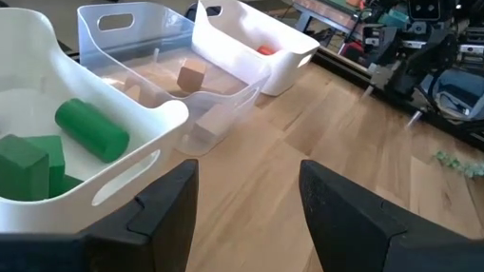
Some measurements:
Depth-wise, which is further back, the green cube located at (18, 160) or the plain tan block located at (191, 75)?
plain tan block
Before I pick it up, is the plain tan block located at (191, 75) wider than 50 millimeters? True or false?
false
